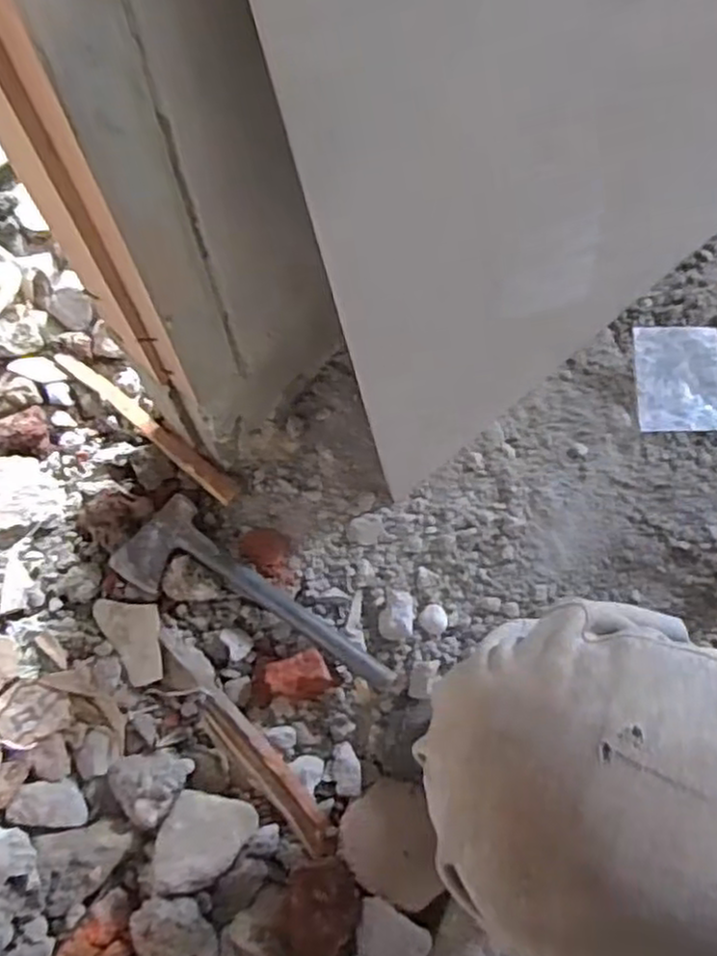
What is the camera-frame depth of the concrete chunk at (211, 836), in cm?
64.3
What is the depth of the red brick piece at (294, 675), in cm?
69.1
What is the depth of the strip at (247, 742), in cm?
67.6
